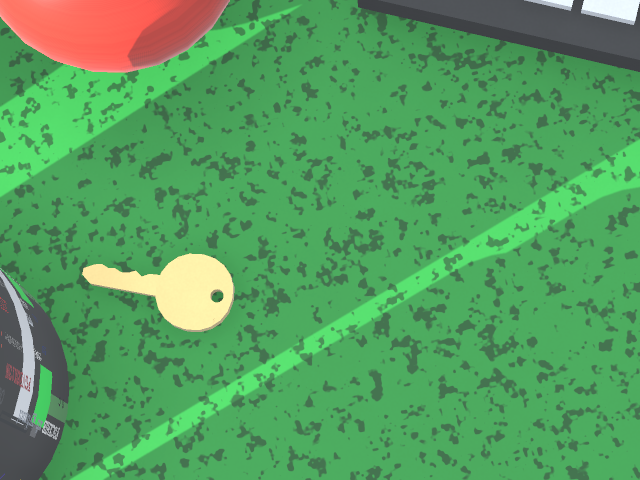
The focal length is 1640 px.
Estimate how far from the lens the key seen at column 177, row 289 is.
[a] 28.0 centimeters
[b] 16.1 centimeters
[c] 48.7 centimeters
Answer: [c]
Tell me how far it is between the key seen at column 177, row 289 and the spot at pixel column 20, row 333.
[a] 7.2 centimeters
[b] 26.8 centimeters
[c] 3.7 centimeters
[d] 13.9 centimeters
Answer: [a]
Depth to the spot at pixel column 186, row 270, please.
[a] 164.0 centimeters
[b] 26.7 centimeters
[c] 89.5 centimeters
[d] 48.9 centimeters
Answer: [d]
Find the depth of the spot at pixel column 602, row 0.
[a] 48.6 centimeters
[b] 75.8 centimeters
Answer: [a]
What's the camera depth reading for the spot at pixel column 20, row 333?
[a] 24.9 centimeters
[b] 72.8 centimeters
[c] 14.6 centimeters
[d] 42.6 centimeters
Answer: [d]
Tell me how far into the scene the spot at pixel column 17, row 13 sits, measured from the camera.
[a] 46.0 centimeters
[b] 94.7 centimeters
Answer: [a]
